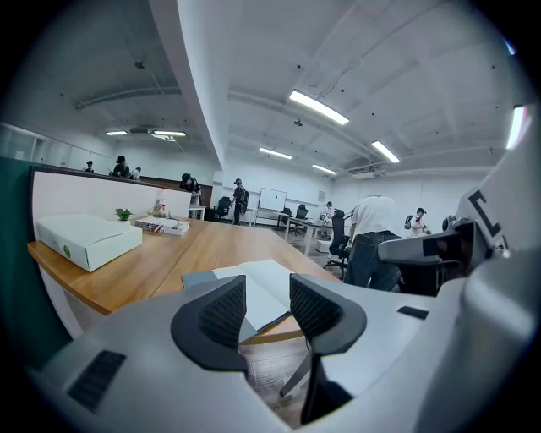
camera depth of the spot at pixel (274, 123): 339 centimeters.
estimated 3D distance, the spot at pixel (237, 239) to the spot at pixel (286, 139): 462 centimeters.
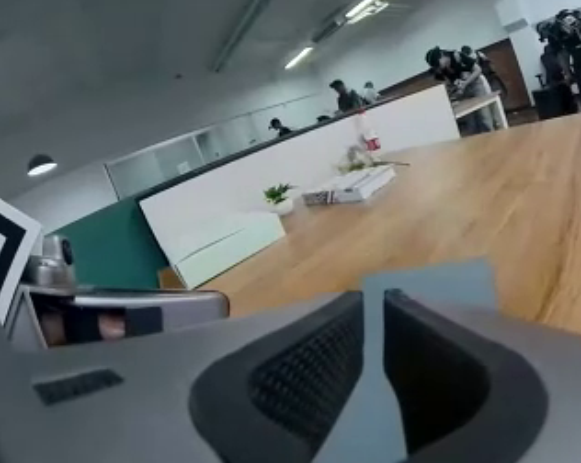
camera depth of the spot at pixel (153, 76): 483 centimeters.
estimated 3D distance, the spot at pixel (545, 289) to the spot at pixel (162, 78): 620 centimeters.
